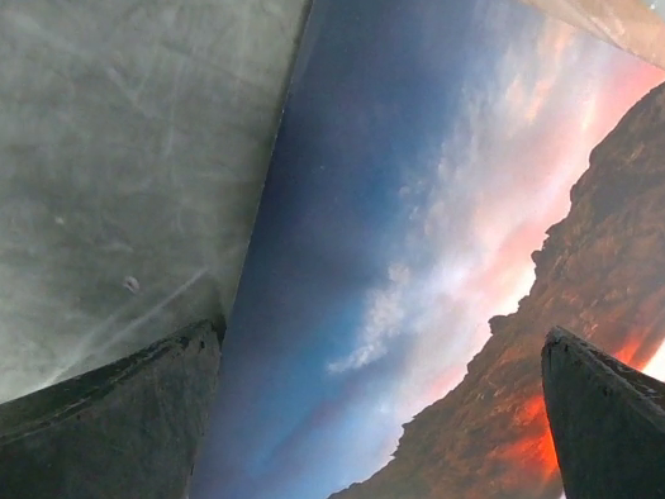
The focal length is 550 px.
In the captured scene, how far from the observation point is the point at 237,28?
119 millimetres

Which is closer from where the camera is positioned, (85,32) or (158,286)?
(85,32)

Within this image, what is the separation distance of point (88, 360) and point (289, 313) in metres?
0.052

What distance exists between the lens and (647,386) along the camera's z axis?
0.301ft

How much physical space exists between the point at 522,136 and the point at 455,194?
0.026m

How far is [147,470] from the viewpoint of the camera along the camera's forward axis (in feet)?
0.367

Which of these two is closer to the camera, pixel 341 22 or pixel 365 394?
pixel 341 22

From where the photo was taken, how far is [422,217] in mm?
155

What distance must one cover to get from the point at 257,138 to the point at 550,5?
0.083 metres

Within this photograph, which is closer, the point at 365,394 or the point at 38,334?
the point at 38,334

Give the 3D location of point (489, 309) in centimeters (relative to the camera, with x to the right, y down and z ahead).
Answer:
(5.4, 2.1, 18.3)

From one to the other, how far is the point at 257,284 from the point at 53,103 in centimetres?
6.2

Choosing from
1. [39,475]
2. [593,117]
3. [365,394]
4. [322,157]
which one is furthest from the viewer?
[365,394]

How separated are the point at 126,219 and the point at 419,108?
0.075 m

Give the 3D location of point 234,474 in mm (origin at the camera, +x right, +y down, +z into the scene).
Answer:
(-31, 74, 181)

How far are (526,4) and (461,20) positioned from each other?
1.9 cm

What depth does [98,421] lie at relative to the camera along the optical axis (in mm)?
95

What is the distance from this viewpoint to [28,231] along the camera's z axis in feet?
0.416

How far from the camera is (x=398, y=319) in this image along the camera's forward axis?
171 mm

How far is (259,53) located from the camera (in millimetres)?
123

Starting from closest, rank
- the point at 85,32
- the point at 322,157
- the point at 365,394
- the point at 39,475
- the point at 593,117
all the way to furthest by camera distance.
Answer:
the point at 39,475 < the point at 85,32 < the point at 322,157 < the point at 593,117 < the point at 365,394

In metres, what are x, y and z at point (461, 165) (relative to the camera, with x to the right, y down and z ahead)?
(0.036, -0.024, 0.151)

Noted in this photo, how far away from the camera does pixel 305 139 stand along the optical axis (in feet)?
0.442
